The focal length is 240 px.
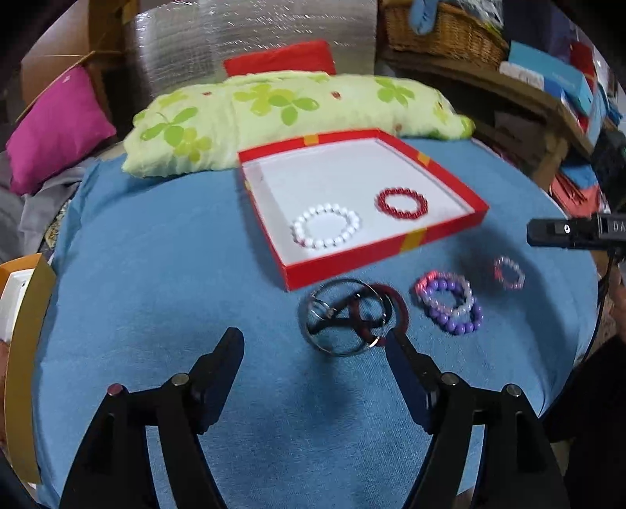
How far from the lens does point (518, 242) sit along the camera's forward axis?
0.770ft

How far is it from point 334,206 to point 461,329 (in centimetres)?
18.0

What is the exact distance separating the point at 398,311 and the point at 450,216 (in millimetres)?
161

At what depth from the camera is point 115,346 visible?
0.165 m

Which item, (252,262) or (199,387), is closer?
(199,387)

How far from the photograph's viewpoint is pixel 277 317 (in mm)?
188

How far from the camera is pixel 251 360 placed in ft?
0.542

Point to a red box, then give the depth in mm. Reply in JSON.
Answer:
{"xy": [385, 252], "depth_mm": 213}

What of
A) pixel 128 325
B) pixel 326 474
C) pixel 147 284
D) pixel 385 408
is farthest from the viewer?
pixel 147 284

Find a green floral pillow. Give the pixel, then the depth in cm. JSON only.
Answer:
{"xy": [297, 114], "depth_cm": 36.0}

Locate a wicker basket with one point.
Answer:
(442, 35)

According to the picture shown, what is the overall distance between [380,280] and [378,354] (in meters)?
0.068

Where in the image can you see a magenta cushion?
[54,129]

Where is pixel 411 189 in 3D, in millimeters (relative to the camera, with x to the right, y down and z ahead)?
(133, -107, 295)

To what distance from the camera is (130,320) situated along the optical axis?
0.184 m

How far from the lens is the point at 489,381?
0.456ft

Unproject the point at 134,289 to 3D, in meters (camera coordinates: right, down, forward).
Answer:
(-0.194, 0.023, 0.209)

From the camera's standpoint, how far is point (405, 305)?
18.7 cm

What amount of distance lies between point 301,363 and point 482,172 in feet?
1.571

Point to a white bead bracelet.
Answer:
[325, 231]

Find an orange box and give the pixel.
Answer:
[23,340]

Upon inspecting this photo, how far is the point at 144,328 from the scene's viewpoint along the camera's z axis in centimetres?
17.9

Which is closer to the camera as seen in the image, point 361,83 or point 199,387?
point 199,387
